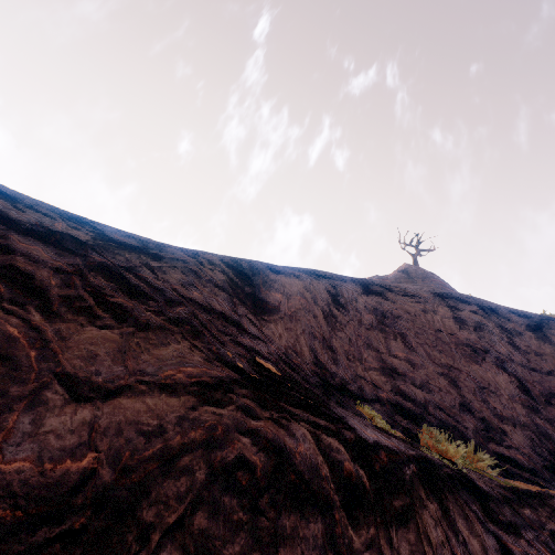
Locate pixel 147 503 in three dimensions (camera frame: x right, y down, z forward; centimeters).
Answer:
(-78, 136, 207)

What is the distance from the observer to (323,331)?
321 inches

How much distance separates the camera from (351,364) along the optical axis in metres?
7.94

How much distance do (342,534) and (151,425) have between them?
1.61 m

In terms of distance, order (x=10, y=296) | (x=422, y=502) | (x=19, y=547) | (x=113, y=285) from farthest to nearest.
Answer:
(x=113, y=285)
(x=422, y=502)
(x=10, y=296)
(x=19, y=547)

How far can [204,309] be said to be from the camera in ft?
17.0

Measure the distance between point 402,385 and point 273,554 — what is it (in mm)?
6581

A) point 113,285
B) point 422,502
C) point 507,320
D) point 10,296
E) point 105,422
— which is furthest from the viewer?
point 507,320

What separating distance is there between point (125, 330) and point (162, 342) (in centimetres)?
40

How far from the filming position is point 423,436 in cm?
623

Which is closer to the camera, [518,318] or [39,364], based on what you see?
[39,364]

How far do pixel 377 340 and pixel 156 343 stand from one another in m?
6.86

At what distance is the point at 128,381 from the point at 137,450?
2.13ft

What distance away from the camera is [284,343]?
6.57 metres

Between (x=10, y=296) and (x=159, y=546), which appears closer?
(x=159, y=546)

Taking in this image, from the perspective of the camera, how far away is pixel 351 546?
8.62ft

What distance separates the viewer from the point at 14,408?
2.12m

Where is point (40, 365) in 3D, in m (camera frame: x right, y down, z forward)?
(-1.76, 0.66, 2.50)

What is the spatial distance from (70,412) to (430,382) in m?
8.32

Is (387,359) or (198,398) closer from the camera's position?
(198,398)

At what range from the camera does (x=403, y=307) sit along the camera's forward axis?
10.9m

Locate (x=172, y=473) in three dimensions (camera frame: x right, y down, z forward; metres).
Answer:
(-0.70, 1.30, 2.29)

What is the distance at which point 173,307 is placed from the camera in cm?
458
